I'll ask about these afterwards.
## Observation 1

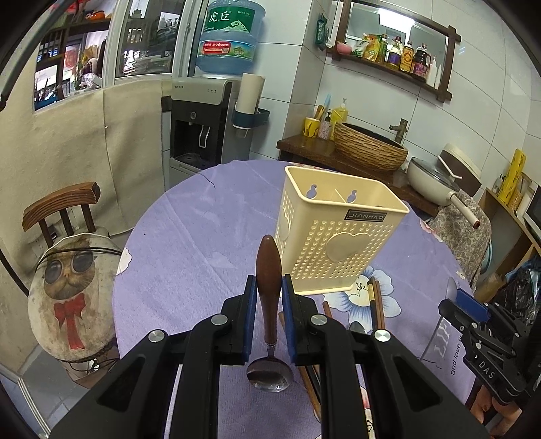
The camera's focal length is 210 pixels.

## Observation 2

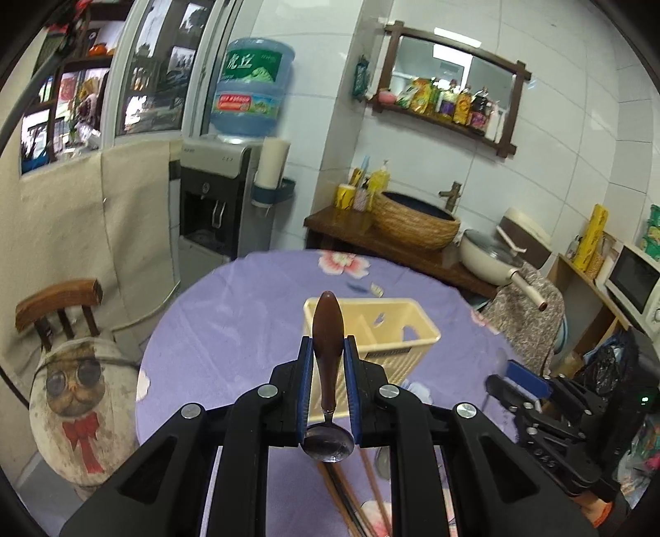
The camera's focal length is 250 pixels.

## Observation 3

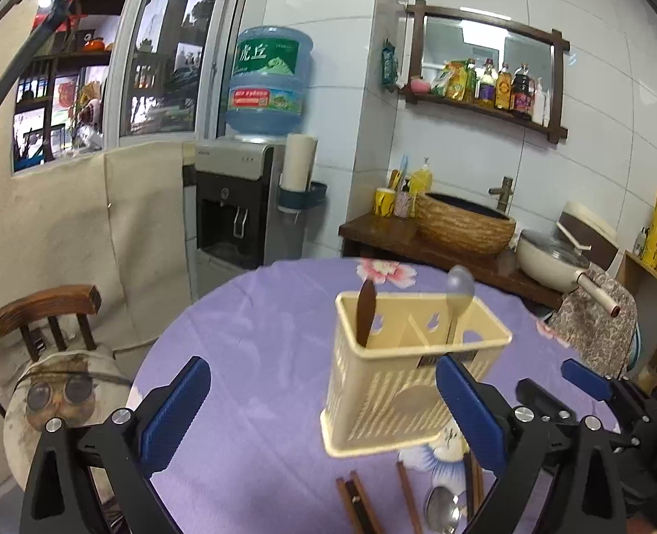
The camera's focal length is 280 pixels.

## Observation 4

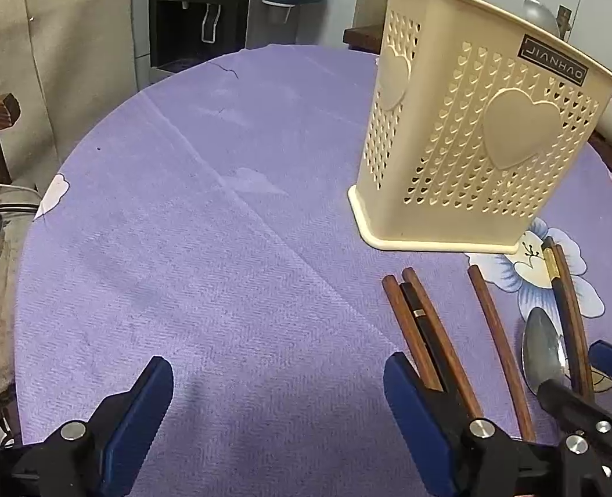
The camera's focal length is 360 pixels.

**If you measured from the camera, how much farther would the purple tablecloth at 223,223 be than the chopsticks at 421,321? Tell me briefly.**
About 35 mm further away.

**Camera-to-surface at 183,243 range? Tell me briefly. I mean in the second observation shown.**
937 mm or so.

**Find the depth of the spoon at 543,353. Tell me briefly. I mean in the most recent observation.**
Close to 165 mm.

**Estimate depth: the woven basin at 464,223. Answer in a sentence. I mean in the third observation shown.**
That's 777 mm.

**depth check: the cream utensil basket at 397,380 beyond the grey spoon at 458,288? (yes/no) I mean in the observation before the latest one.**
No

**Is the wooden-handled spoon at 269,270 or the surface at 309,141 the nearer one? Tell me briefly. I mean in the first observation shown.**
The wooden-handled spoon at 269,270, by the look of it.

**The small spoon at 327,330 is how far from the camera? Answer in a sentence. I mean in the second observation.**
I'd say 115 mm.

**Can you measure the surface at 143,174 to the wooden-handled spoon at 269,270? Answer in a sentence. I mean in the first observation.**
The distance is about 991 mm.

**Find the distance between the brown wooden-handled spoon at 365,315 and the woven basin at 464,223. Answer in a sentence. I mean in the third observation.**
That's roughly 696 mm.

